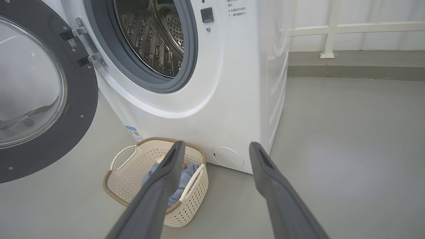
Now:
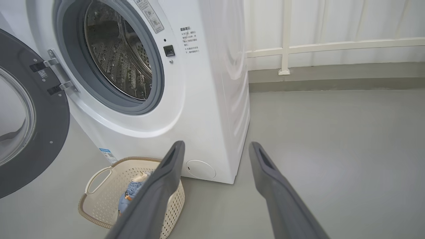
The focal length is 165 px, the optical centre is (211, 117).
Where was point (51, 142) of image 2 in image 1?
[81, 116]
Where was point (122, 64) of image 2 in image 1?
[150, 39]
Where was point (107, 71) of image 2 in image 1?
[136, 45]
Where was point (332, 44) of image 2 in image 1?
[391, 25]
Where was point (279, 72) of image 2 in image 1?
[321, 55]
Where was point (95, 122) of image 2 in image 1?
[123, 99]
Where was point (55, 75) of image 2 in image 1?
[83, 46]
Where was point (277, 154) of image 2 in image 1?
[315, 148]
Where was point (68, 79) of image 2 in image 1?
[96, 51]
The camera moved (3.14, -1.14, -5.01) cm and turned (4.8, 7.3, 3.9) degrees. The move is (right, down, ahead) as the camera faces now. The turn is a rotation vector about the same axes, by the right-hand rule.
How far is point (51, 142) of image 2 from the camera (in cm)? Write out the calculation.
In image 1: (81, 116)
Lens distortion: too large to triangulate
Depth: about 46.5 cm
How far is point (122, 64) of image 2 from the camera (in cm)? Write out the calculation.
In image 1: (150, 39)
Lens distortion: small
With the camera's turn undone = (150, 39) rotated by (-4.8, -7.3, -3.9) degrees = (123, 56)
Disparity in y = 56 - 64 = -8 px, too small to triangulate
Depth: about 60.5 cm
